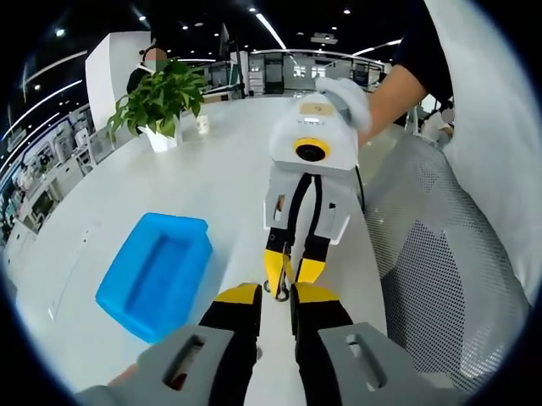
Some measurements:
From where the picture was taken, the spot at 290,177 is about 17.5 centimetres away.
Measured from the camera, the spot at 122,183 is 41.6 centimetres away.
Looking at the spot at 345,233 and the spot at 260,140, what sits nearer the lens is the spot at 345,233.
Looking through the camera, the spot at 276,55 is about 426.9 centimetres away.
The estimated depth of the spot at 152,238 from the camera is 23.6 centimetres.
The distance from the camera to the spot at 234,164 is 43.7 centimetres.
